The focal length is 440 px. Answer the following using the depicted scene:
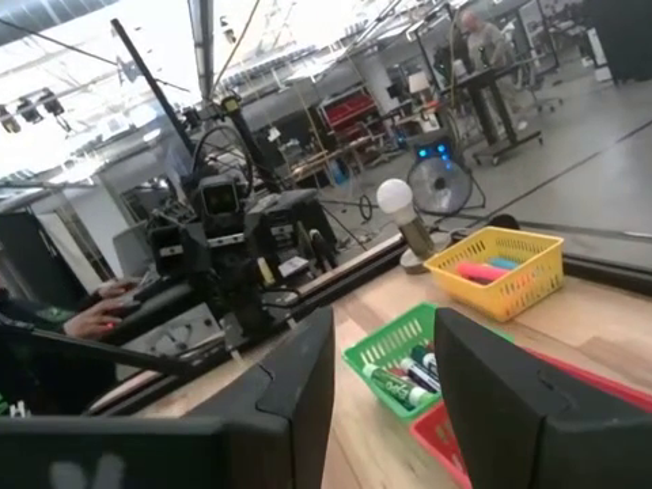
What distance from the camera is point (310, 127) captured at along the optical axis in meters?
4.36

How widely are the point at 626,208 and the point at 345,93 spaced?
2.76 metres

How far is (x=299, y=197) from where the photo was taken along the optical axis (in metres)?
0.65

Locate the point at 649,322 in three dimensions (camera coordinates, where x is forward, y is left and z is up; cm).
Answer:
(36.6, -28.0, -6.7)

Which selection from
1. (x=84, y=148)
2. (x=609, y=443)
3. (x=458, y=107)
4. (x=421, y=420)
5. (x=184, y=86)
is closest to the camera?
(x=609, y=443)

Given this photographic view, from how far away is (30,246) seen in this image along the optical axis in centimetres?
371.2

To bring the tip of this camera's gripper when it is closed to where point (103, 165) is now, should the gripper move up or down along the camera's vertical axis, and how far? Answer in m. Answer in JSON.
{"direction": "up", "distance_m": 0.745}

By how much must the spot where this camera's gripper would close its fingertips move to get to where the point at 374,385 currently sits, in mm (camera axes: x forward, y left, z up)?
(282, -29, -106)

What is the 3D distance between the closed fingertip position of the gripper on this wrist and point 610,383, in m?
0.24

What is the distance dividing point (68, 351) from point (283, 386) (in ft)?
2.41

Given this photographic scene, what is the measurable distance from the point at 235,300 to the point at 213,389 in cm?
14.6

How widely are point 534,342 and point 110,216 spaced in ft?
14.34

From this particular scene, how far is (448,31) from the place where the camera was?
4333 millimetres

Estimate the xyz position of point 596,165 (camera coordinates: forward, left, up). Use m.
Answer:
(3.286, -2.082, 0.610)

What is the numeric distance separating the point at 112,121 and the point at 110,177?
50.0 cm

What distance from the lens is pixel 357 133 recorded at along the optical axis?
4433 mm

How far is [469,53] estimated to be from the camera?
4.43 meters

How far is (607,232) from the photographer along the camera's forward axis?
2.29 meters

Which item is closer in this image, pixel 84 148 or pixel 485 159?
pixel 84 148

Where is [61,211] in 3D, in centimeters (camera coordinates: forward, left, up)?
(407.6, 239.8, 30.3)

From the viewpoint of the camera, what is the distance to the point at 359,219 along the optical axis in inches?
173.58

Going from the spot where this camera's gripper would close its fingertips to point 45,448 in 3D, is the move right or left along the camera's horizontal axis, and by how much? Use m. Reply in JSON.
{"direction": "left", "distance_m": 0.038}

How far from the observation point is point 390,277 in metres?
0.76

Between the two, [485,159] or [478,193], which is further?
[485,159]

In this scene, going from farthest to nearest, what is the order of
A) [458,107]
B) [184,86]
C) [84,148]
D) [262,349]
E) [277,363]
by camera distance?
[458,107], [84,148], [184,86], [262,349], [277,363]

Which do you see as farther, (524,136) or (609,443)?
(524,136)
